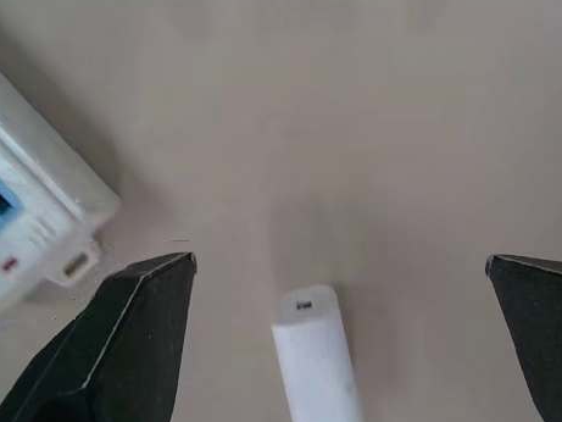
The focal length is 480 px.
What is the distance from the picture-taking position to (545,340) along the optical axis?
0.08 metres

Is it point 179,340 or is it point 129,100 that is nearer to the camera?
point 179,340

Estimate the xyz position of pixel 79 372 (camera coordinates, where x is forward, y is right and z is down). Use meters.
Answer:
(0.061, -0.025, 0.020)

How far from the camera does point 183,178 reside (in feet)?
0.63

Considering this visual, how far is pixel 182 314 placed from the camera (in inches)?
3.85

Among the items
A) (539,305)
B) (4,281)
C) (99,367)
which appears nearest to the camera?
(99,367)

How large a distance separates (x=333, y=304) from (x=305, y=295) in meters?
0.02

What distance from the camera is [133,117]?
0.622 feet

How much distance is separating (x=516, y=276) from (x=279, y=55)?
0.13 metres

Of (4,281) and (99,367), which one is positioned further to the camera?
(4,281)

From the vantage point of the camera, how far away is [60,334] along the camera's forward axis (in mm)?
67

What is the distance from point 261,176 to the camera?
193 millimetres

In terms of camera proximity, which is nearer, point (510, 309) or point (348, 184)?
point (510, 309)

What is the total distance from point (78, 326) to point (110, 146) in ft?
0.44

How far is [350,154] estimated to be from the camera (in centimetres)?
19.2

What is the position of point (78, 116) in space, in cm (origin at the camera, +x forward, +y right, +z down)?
(18.9, -7.8, -3.6)

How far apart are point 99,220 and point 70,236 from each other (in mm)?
11

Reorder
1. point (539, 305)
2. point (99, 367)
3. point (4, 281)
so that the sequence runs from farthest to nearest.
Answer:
point (4, 281) > point (539, 305) > point (99, 367)

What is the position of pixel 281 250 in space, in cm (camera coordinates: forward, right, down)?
(19.5, 0.0, 1.6)

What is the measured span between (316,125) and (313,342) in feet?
0.27

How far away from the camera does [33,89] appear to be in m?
0.19

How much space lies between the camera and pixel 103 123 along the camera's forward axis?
0.19m

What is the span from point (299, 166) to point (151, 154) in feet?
0.19
